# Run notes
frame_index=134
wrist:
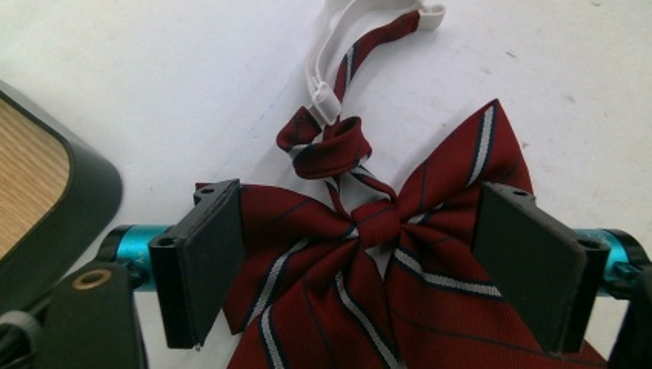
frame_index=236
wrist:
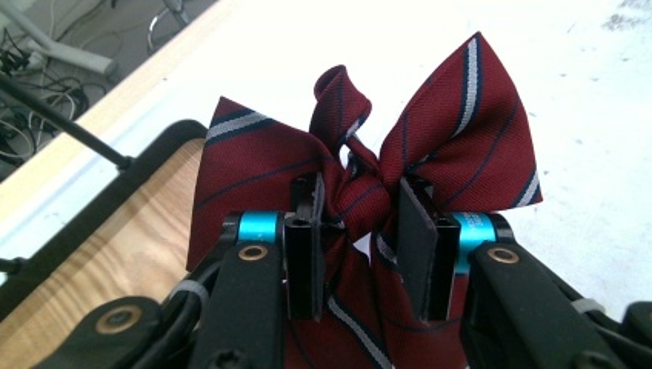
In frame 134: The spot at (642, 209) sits 13.5 cm from the camera.
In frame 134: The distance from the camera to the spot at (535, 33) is 15.6 cm.
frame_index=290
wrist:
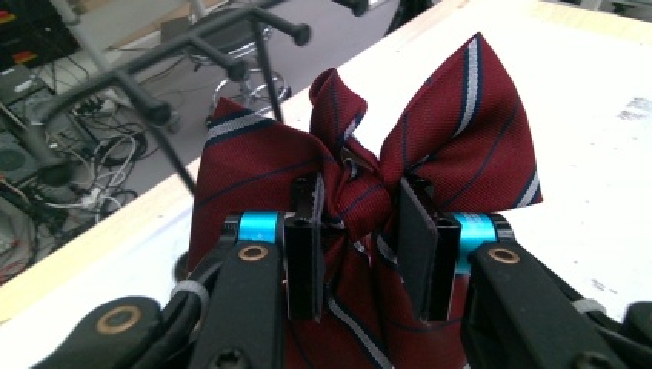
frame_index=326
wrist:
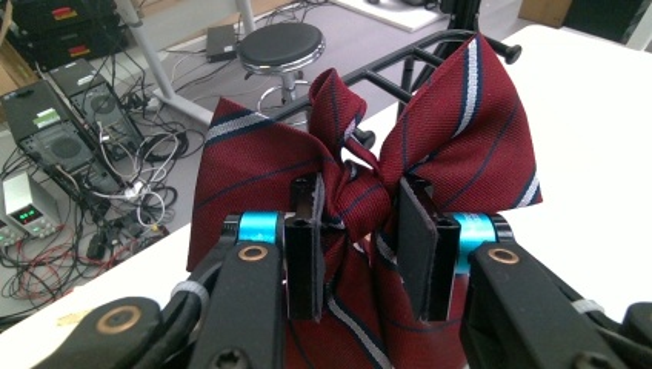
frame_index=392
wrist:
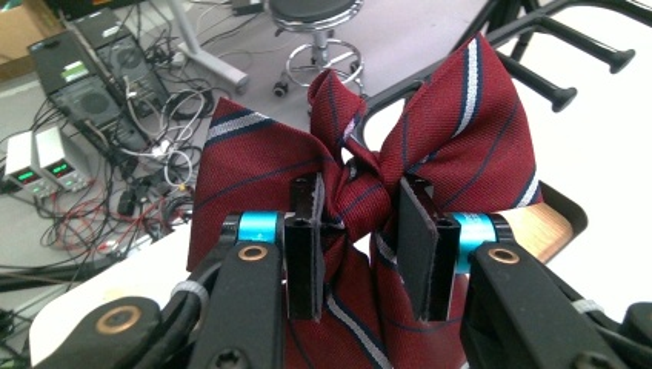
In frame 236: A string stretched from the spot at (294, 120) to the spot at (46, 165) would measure 24.0 cm.
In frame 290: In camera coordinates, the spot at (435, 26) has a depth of 53.4 cm.
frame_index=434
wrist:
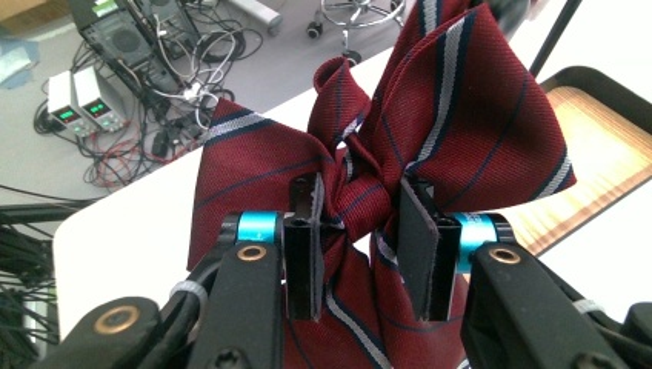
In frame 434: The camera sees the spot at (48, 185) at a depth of 122.7 cm.
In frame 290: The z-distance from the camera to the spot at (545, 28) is 49.6 cm.
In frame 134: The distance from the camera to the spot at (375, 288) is 12.0 cm.
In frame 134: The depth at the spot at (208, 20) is 16.2 cm.
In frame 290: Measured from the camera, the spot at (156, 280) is 30.6 cm away.
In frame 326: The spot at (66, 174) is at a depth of 116.9 cm.
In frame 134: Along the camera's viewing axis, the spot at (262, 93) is 15.1 cm out.
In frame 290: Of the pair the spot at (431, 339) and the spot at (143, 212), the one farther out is the spot at (143, 212).
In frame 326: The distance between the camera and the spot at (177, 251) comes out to 38.3 cm.
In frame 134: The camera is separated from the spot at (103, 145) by 14.7 cm.
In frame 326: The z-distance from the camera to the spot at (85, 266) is 112.2 cm.
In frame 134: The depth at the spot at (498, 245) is 8.4 cm.
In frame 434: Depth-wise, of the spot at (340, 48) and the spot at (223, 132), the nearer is the spot at (223, 132).
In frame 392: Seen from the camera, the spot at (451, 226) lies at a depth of 7.1 cm.
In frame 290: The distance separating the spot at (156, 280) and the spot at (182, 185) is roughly 12.8 cm.
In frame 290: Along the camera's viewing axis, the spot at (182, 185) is 39.8 cm out.
